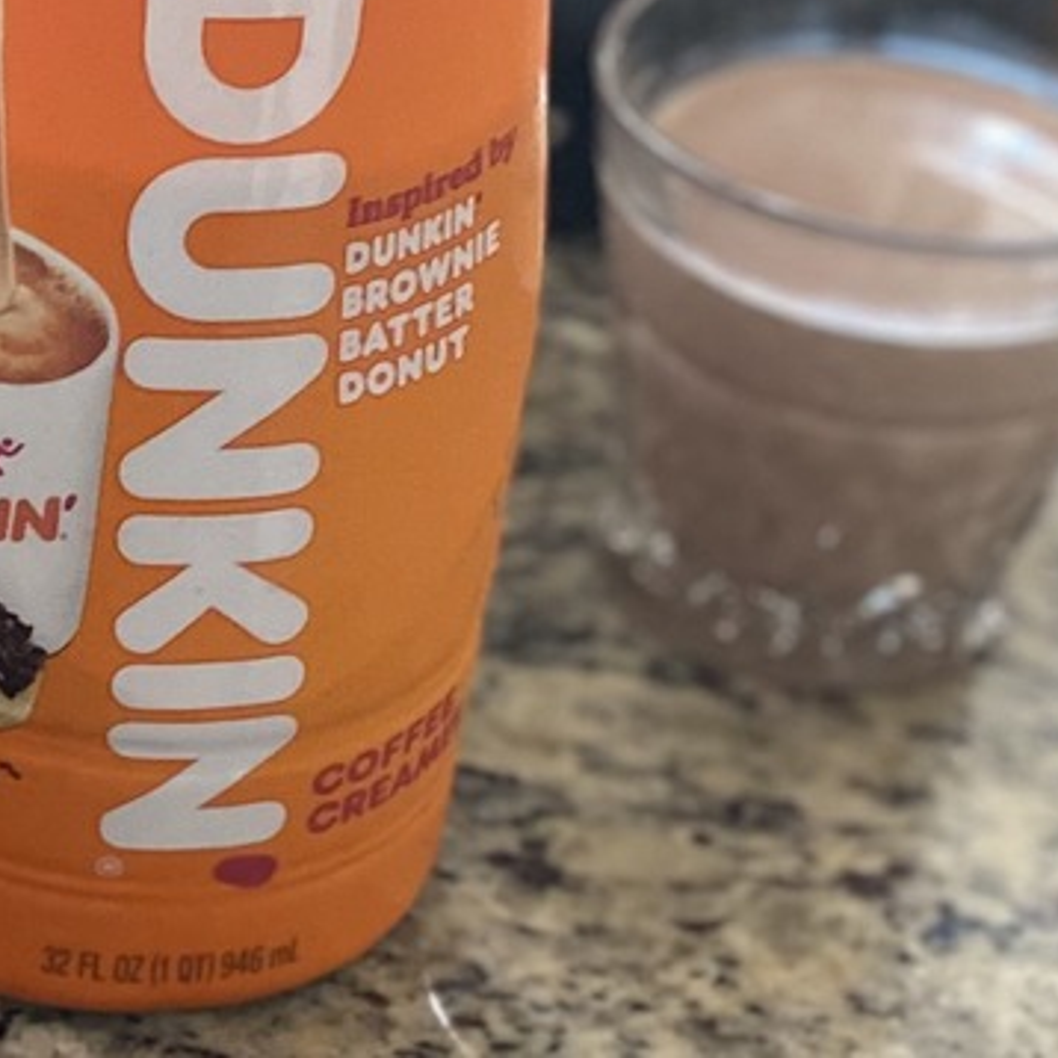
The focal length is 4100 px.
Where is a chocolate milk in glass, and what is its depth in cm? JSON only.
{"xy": [855, 362], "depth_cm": 58.6}
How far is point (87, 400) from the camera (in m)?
0.48
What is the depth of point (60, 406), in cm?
48.1
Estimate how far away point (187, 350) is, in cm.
47.7
